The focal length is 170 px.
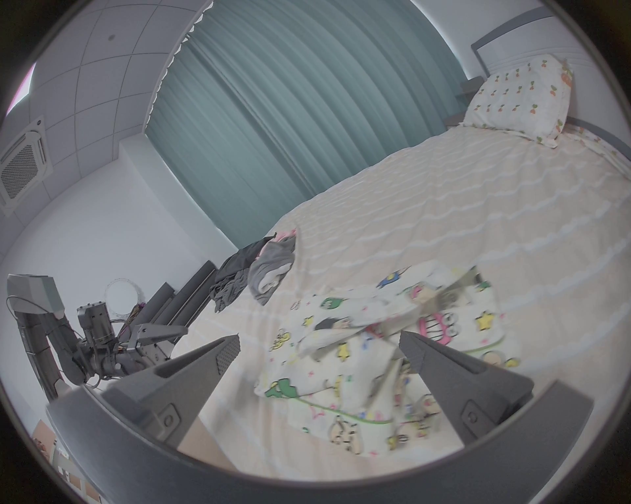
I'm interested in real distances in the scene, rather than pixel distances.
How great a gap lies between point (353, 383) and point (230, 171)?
2.161m

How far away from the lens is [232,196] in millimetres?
1945

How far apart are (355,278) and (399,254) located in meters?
0.099

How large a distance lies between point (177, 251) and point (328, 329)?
2537 millimetres

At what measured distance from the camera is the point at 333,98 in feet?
3.465

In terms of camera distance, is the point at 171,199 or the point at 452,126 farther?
the point at 171,199

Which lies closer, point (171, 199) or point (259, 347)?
point (259, 347)

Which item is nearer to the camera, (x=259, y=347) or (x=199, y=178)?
(x=259, y=347)

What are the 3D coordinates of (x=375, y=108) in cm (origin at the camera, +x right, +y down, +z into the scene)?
(46.5, -111.0, 102.7)

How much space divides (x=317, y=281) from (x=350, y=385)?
0.898ft

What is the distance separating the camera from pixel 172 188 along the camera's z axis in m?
1.925

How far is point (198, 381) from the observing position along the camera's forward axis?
0.050 metres

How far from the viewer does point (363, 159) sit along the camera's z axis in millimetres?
1319

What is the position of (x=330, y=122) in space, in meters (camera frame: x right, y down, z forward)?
(0.126, -1.069, 1.192)

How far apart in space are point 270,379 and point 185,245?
2496 millimetres

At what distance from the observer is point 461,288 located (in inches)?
5.99

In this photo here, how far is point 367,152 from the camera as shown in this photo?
1.270 m

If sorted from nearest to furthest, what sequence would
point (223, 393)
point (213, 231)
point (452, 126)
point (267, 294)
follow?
point (223, 393), point (267, 294), point (452, 126), point (213, 231)

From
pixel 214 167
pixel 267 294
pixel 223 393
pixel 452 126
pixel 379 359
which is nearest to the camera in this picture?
pixel 379 359

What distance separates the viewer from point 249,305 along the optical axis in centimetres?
53.6

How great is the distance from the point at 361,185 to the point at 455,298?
31.69 inches

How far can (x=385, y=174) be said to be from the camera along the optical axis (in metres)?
0.751

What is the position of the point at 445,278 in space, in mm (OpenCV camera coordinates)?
(147, 29, 162)
